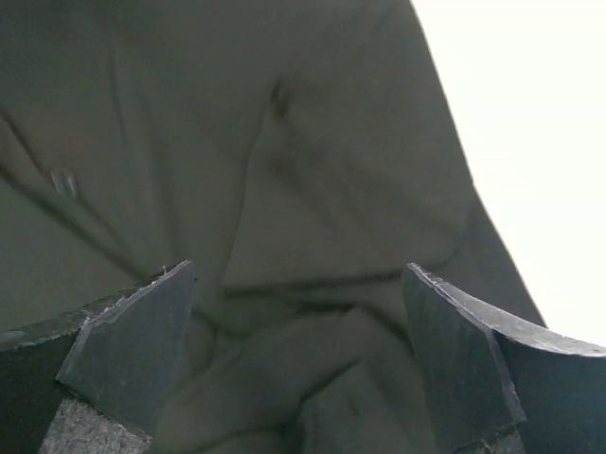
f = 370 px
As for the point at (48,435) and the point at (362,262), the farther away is the point at (362,262).
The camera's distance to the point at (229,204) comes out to 253 millimetres.
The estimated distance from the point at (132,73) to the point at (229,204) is 119 millimetres.
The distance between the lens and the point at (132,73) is 263 millimetres.
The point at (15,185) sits 240 millimetres from the camera.
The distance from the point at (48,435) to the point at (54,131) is 239 millimetres.
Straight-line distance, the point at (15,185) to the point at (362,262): 235 millimetres.
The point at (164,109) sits 261 millimetres from the camera.
